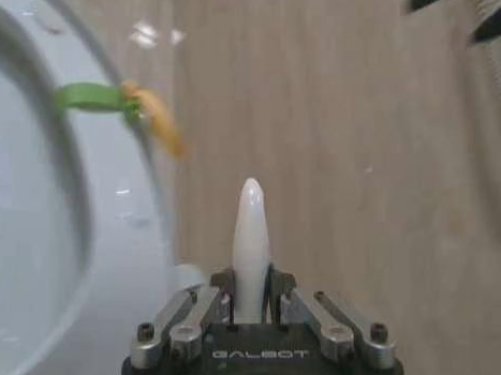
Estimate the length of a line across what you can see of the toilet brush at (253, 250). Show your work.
Real size ≈ 2.2 cm
Edges: (233, 250), (269, 250)
Apparent size = 269 - 233 = 36 px
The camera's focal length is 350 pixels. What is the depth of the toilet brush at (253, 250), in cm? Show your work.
Distance = focal length * real size / apparent size = 350 * 2.2 / 36 = 21.4 cm
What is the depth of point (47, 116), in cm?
39.6
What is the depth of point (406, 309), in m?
0.491
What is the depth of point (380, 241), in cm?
52.7
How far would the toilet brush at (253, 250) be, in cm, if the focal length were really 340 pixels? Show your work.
Distance = focal length * real size / apparent size = 340 * 2.2 / 36 = 20.8 cm
